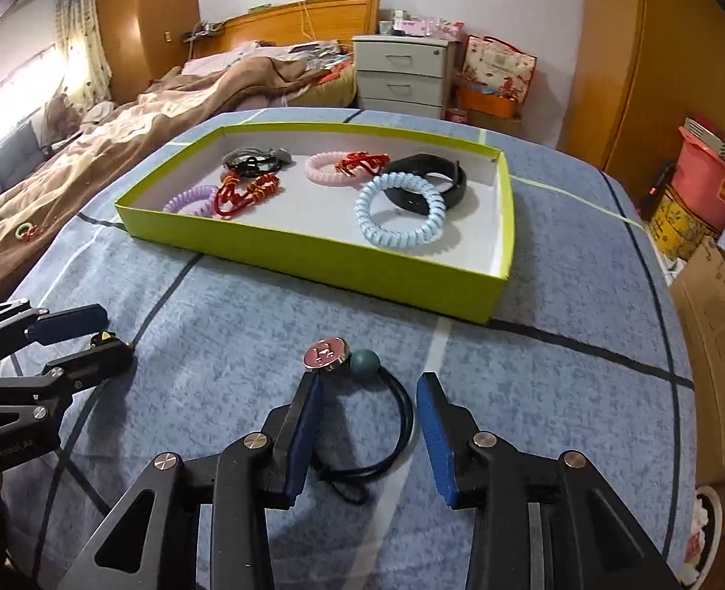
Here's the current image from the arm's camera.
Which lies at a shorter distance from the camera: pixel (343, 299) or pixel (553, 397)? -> Pixel (553, 397)
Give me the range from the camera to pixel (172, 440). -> 106 millimetres
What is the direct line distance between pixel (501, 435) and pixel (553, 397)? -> 33 millimetres
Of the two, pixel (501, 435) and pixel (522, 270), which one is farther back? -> Pixel (522, 270)
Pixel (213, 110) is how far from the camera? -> 614 millimetres
